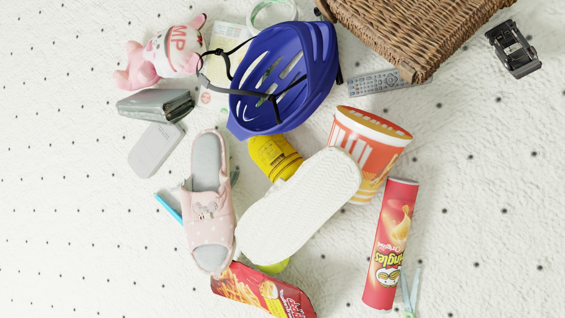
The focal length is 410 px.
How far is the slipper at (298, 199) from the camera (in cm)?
64.2
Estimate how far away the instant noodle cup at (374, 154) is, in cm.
64.0
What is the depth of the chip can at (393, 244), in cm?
65.4
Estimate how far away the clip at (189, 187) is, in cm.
81.2
